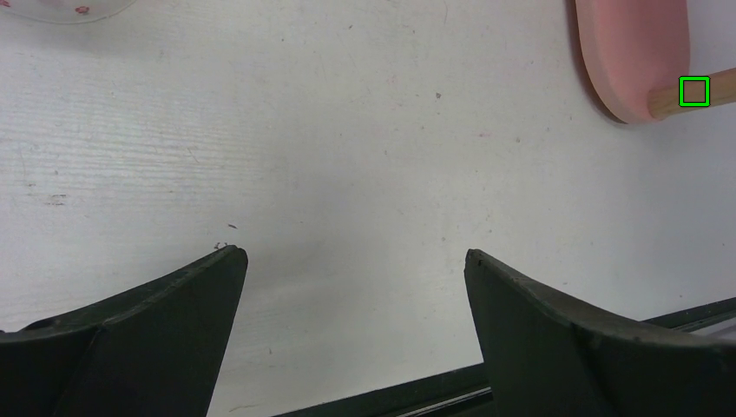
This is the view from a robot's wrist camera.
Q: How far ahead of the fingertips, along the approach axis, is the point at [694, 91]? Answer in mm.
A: Measured along the approach axis, the fingertips are short of the point at [694, 91] by 232 mm.
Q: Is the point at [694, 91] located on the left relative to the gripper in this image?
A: no
